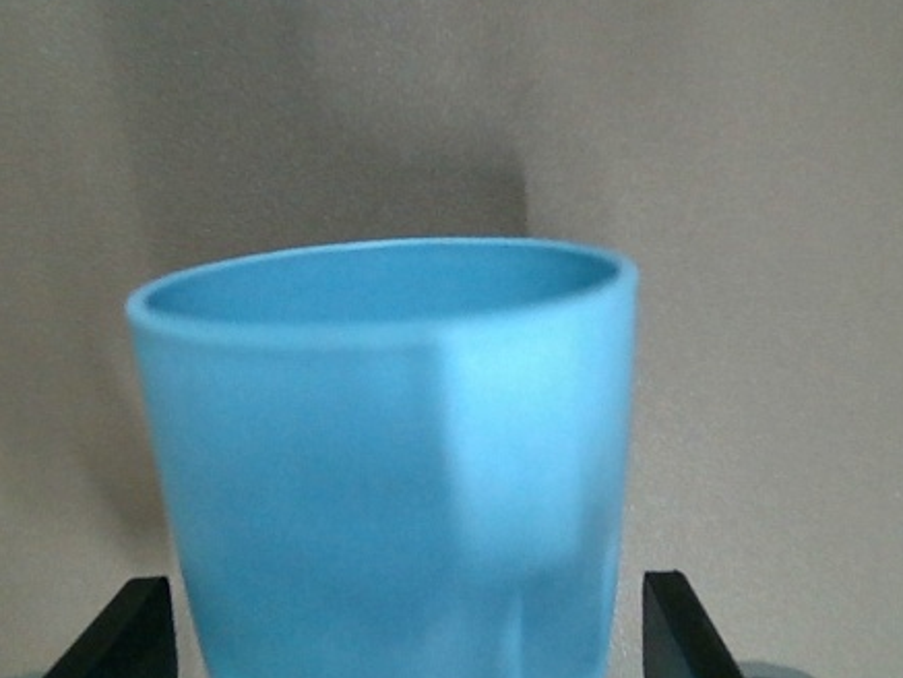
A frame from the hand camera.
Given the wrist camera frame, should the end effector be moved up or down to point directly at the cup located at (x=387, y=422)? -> Up.
